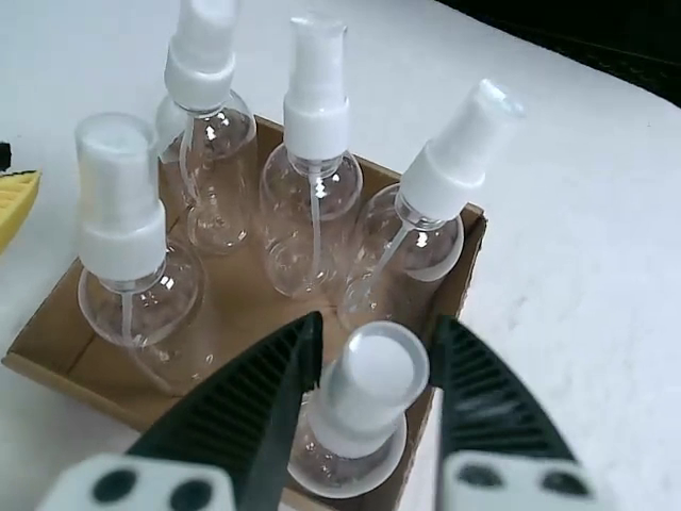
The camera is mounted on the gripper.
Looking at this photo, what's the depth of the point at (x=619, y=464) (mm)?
242 millimeters
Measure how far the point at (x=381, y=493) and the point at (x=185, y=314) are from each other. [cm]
10.1 centimeters
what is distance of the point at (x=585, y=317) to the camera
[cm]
27.4 centimeters
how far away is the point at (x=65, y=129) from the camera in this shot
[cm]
28.0 centimeters
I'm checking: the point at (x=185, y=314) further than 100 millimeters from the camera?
Yep
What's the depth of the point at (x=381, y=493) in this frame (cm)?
18.5 centimeters
